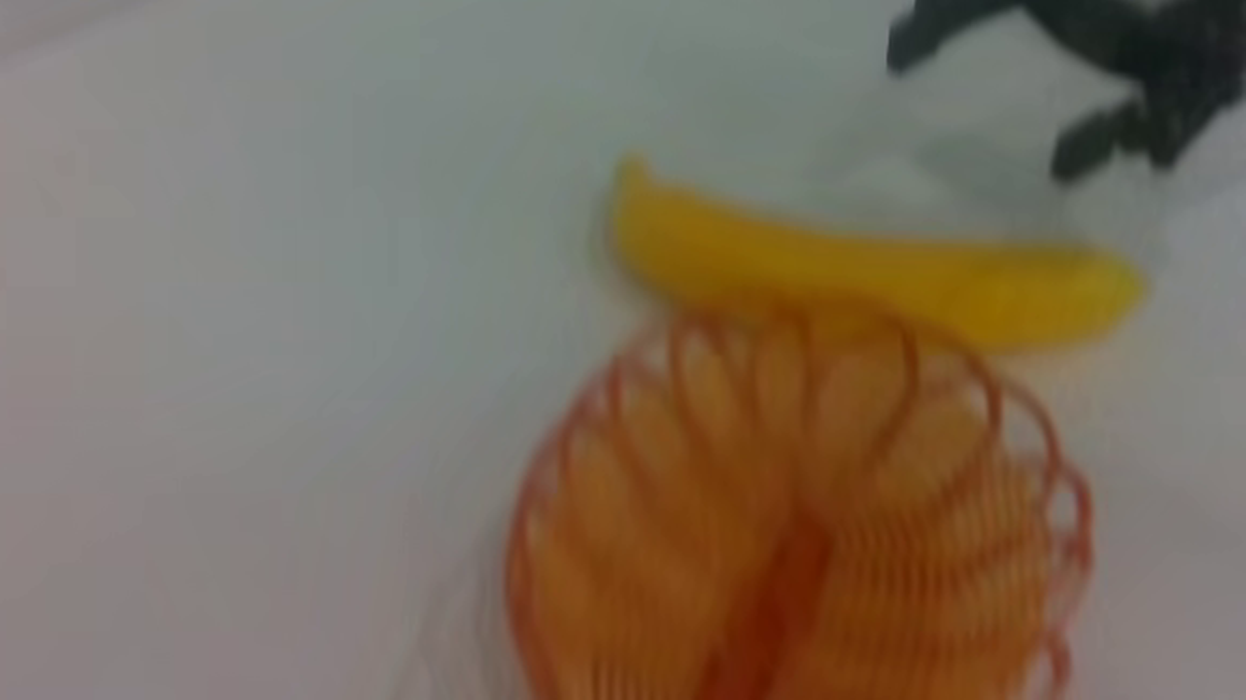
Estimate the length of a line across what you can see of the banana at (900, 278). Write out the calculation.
Actual size ≈ 17.4 cm
Opposite edges: (610, 221), (1117, 322)
Apparent size = √((1117 - 610)² + (322 - 221)²) = 517 px
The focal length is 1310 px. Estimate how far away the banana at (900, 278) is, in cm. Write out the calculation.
Depth = focal length · actual size / apparent size = 1310 · 17.4 / 517 = 44.1 cm
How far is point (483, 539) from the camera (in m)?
0.351
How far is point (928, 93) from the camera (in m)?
0.596
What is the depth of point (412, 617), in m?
0.328
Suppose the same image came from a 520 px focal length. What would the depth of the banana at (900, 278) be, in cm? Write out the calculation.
Depth = focal length · actual size / apparent size = 520 · 17.4 / 517 = 17.5 cm
